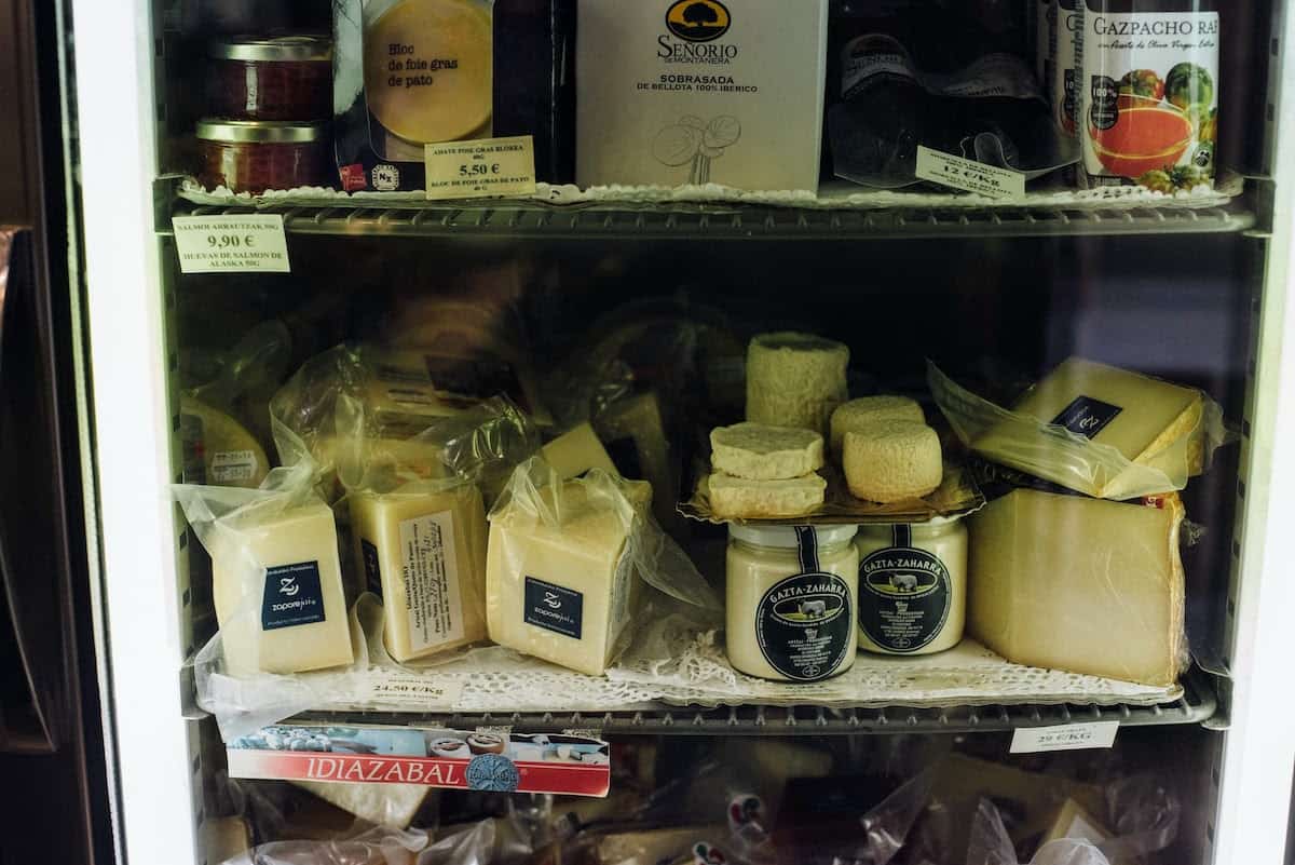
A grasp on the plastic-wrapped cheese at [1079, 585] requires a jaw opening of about 0.119 m.
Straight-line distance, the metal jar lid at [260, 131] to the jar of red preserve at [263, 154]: 0.012 m.
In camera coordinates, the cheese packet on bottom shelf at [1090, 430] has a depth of 1.071 m.
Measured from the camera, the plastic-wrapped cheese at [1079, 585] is 1.064 m away.
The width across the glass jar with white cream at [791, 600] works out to 0.067 m.
